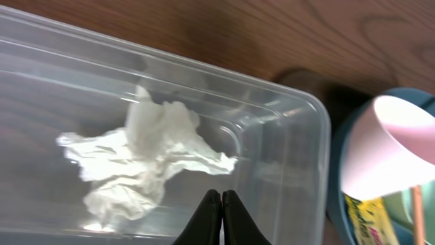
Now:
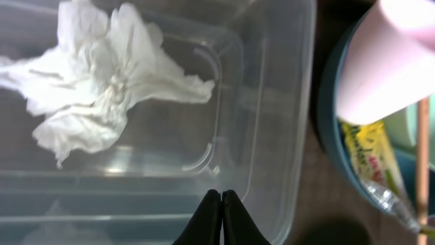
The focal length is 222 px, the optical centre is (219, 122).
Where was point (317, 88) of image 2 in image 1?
hidden
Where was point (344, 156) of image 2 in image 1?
[348, 227]
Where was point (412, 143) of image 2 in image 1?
[410, 221]
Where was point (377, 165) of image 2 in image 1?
[379, 239]
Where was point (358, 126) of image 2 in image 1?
[360, 200]
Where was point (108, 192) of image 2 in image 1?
out of view
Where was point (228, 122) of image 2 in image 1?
[246, 190]
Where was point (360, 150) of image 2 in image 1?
[362, 221]
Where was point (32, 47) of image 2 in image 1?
[93, 122]
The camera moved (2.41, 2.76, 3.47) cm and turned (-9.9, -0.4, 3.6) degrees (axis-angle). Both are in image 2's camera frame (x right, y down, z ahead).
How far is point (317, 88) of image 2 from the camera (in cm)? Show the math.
Same point in image 1: hidden, so can't triangulate
Estimated depth ≈ 21.9 cm
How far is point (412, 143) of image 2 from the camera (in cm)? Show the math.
Same point in image 1: (410, 221)
Lens distortion: small
Corrected for the turn = (410, 221) rotated by (9.9, 0.4, -3.6) degrees = (407, 167)
Disparity in y = 167 − 143 = 24 px
Pixels from centre = 167 − 122 = 45 px
Depth = (focal length × move down − pixels from centre × move ahead) ÷ disparity = (222 × 2.76 − 45 × 3.47) ÷ 24 = (612.72 − 156.15) ÷ 24 = 456.57 ÷ 24 = 19.0 cm
